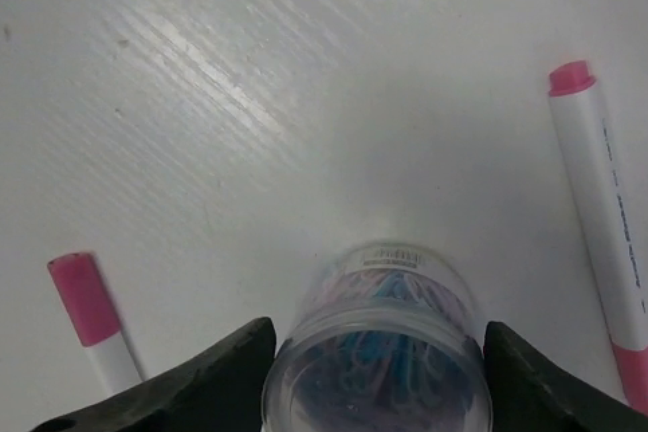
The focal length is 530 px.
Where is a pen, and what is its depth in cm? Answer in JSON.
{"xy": [581, 122], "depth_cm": 14.9}
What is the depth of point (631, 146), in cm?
15.5
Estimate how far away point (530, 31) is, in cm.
14.3
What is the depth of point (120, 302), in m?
0.181
